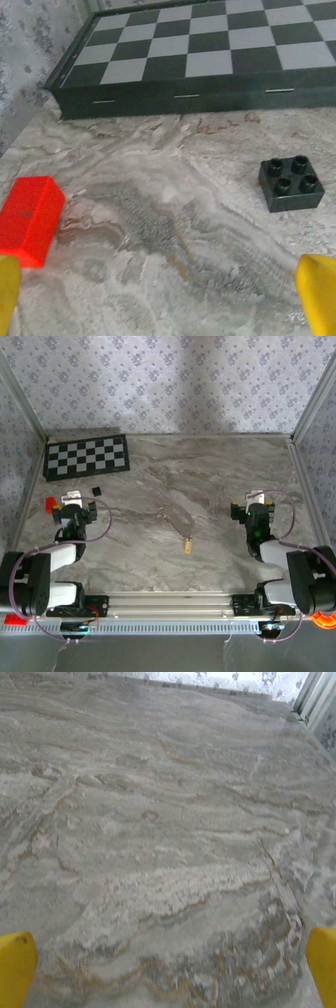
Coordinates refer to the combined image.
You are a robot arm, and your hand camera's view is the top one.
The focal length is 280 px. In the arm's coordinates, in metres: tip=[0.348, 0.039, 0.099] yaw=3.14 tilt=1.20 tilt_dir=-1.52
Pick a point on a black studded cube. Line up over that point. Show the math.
Black studded cube: at (290, 183)
Spot straight below the gripper: (177, 329)
Offset right in the picture ≈ 0.078 m
Offset up in the picture ≈ 0.072 m
Picture right, in the arm's axes = (cos(yaw), sin(yaw)) = (cos(3.14), sin(3.14)) = (-1.000, 0.002)
Picture up, in the arm's axes = (-sin(yaw), cos(yaw)) = (-0.002, -1.000)
Move = offset right * picture right + offset up * picture up = 0.078 * (-1.000, 0.002) + 0.072 * (-0.002, -1.000) = (-0.078, -0.072) m
Target = tip + move = (0.348, 0.039) + (-0.078, -0.072) = (0.270, -0.033) m
Length of the move = sqrt((-0.078)^2 + (-0.072)^2) = 0.106 m
Lined up before the move (within 0.02 m)? 0.106 >= 0.02, so no
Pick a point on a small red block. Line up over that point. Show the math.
Small red block: at (26, 220)
Spot straight below the gripper: (177, 329)
Offset right in the picture ≈ -0.095 m
Offset up in the picture ≈ 0.061 m
Picture right, in the arm's axes = (cos(yaw), sin(yaw)) = (cos(3.14), sin(3.14)) = (-1.000, 0.002)
Picture up, in the arm's axes = (-sin(yaw), cos(yaw)) = (-0.002, -1.000)
Move = offset right * picture right + offset up * picture up = -0.095 * (-1.000, 0.002) + 0.061 * (-0.002, -1.000) = (0.095, -0.061) m
Target = tip + move = (0.348, 0.039) + (0.095, -0.061) = (0.443, -0.022) m
Length of the move = sqrt(0.095^2 + (-0.061)^2) = 0.113 m
Lined up before the move (within 0.02 m)? 0.113 >= 0.02, so no
